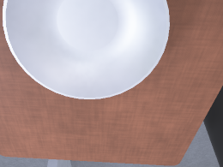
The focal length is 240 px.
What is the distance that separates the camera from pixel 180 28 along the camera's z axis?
30.1 centimetres

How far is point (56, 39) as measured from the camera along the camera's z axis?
300mm

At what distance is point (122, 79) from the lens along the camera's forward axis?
12.21 inches

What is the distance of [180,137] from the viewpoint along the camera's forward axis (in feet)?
1.406

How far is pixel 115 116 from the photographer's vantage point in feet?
1.292

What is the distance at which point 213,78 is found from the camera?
1.138 ft

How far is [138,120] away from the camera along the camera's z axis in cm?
39.9

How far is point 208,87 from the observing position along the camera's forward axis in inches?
14.03
